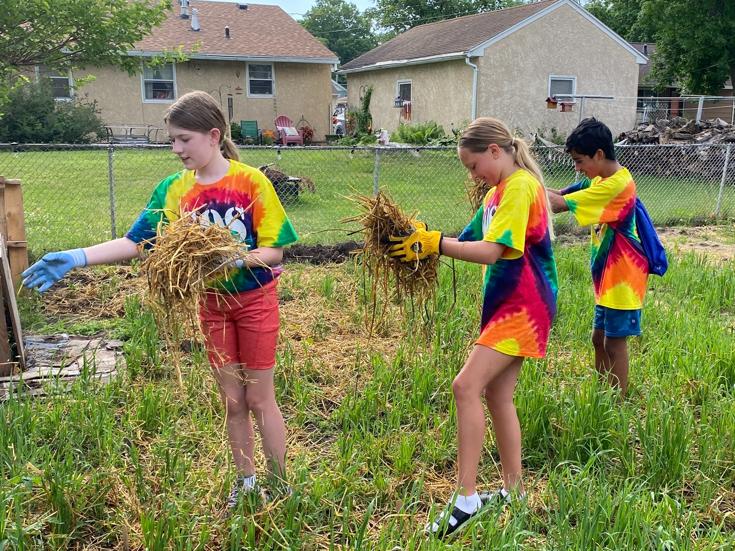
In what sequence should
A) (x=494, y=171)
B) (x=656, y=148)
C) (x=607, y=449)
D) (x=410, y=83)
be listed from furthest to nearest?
(x=410, y=83) > (x=656, y=148) > (x=607, y=449) > (x=494, y=171)

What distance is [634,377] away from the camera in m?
4.38

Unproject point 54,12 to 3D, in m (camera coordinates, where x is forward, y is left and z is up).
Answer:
(6.92, 2.85, 2.41)

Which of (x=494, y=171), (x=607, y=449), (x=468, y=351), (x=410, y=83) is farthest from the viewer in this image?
(x=410, y=83)

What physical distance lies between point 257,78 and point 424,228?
77.4 ft

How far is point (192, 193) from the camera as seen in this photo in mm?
3023

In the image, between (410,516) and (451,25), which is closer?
(410,516)

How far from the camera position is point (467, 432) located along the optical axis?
9.67ft

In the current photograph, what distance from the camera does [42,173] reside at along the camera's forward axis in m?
14.9

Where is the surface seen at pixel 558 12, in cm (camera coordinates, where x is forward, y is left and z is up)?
(2140, -573, 790)

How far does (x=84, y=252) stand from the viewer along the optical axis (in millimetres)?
2914

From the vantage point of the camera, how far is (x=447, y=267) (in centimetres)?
704

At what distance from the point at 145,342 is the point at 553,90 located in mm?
19224

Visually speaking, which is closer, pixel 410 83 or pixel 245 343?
pixel 245 343

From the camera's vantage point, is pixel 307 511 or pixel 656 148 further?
pixel 656 148

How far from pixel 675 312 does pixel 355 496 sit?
3.72 metres

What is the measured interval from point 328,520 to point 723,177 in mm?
10945

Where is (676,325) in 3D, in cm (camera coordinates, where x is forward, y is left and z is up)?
(536, -235, -38)

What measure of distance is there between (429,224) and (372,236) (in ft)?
20.9

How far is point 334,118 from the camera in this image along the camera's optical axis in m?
29.6

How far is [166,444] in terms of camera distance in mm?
3476

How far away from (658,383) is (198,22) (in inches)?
993

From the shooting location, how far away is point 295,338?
5.52 meters
